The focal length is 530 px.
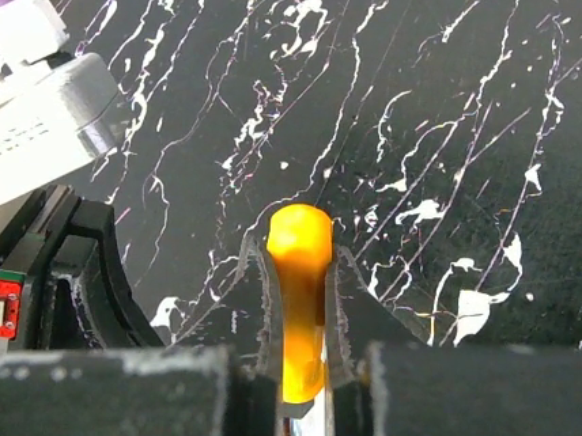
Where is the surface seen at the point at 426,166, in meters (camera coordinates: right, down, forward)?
(0.063, -0.024, 0.242)

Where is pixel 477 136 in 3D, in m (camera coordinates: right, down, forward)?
(0.085, -0.037, 0.235)

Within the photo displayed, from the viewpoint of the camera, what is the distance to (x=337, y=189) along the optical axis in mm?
261

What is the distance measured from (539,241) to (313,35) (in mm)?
170

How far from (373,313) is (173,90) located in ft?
0.93

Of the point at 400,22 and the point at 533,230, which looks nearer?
the point at 533,230

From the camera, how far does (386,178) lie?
0.25 m

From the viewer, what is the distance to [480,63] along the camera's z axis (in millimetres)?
245

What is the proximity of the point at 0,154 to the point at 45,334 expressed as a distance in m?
0.06

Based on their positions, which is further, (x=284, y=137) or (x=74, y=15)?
(x=74, y=15)

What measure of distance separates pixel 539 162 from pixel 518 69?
0.156ft

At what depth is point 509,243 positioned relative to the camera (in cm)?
21.4

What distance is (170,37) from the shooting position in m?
0.36

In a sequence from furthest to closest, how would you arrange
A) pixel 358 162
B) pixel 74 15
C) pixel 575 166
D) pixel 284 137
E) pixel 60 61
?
pixel 74 15 → pixel 284 137 → pixel 358 162 → pixel 575 166 → pixel 60 61

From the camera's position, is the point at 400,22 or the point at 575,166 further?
the point at 400,22

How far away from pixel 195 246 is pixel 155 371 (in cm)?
25.8

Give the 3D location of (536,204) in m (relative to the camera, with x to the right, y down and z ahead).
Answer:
(0.101, -0.006, 0.213)

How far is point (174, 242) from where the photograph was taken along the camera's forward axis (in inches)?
11.81

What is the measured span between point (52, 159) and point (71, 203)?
0.199 ft

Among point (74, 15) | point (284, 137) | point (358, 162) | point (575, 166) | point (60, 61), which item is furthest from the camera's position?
point (74, 15)

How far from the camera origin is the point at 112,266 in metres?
0.20

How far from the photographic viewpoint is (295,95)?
29.3 centimetres

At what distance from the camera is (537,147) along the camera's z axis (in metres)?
0.22
